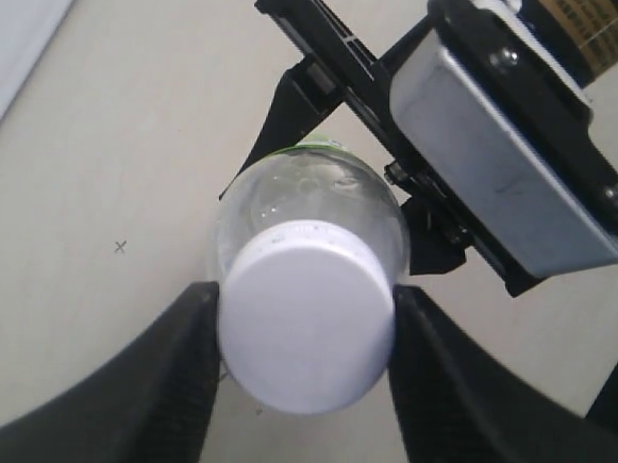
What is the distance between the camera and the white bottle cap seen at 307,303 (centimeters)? About 10.3 cm.
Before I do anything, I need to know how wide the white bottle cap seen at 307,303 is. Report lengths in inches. About 1.3 in.
